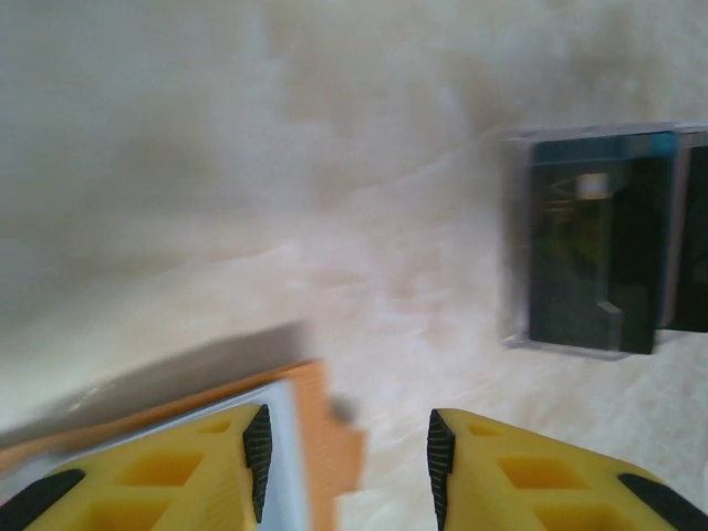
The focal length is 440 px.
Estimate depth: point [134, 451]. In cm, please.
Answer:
6.9 centimetres
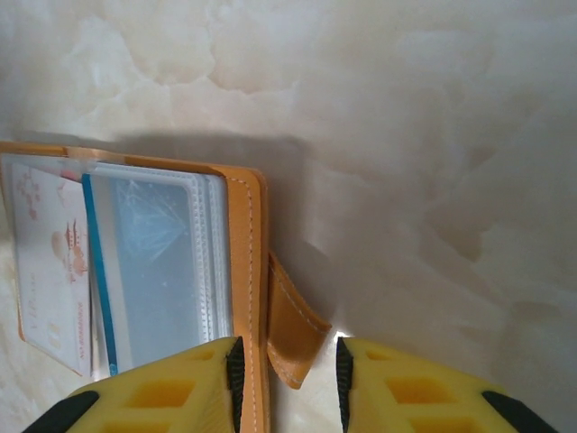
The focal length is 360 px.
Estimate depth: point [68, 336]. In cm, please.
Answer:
15.7 centimetres
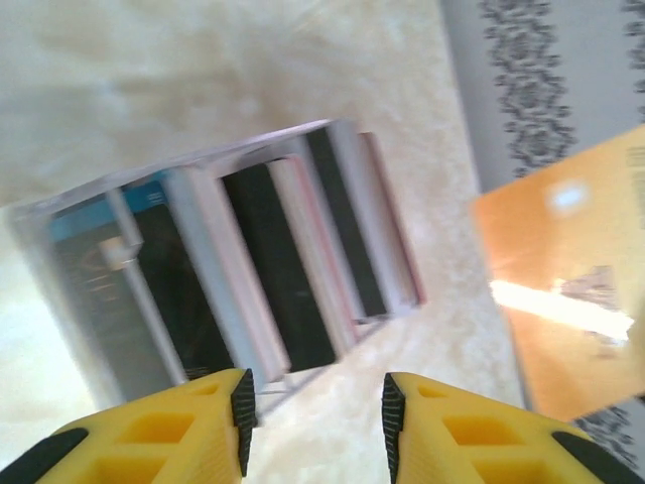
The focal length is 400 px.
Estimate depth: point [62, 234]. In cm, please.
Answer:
14.0 centimetres
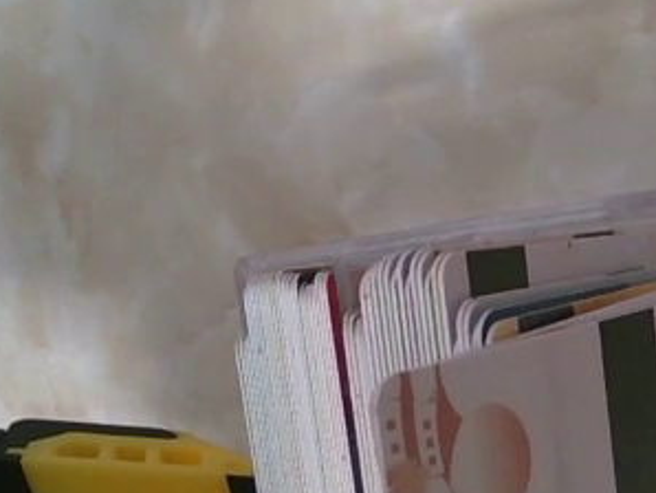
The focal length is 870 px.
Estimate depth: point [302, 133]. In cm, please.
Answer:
22.3 centimetres
